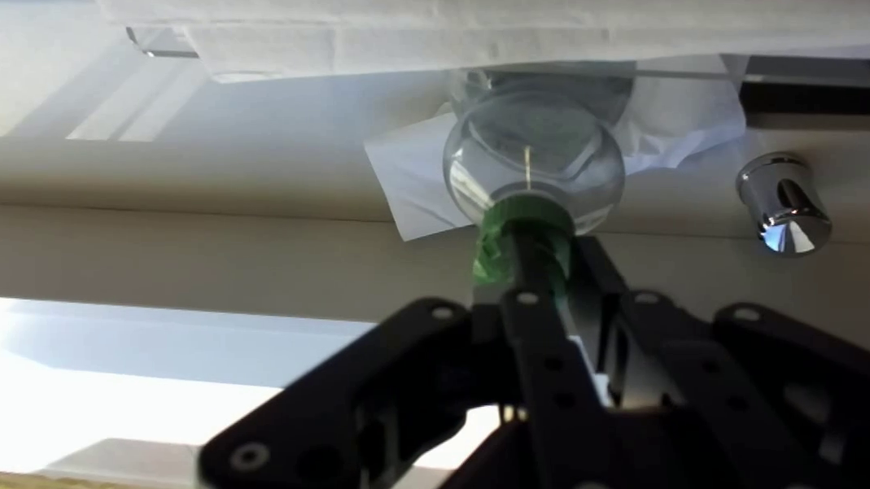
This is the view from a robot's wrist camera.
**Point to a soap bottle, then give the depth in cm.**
<532, 154>, 19.5 cm

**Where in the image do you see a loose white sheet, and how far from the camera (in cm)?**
<416, 182>, 40.9 cm

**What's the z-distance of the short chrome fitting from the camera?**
The distance between the lens and the short chrome fitting is 37.3 cm.

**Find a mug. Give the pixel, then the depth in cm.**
There isn't a mug in this view.

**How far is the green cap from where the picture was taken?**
In this image, the depth of the green cap is roughly 17.7 cm.

